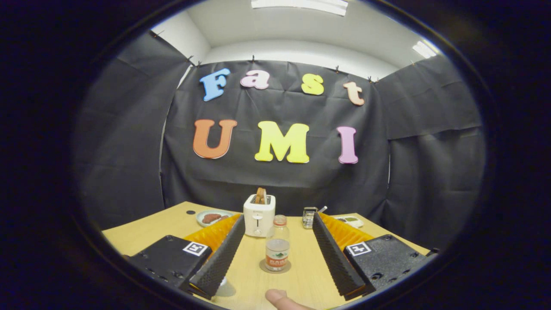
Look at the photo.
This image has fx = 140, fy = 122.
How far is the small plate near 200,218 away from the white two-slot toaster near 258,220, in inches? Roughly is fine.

12 in.

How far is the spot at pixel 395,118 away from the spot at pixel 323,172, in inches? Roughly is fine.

34 in.

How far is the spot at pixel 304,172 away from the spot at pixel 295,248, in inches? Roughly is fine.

21 in.

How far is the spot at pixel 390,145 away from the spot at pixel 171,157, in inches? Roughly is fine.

68 in.

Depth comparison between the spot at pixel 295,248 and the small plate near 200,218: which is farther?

The small plate near 200,218.

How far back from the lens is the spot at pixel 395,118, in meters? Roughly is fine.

0.84 m.

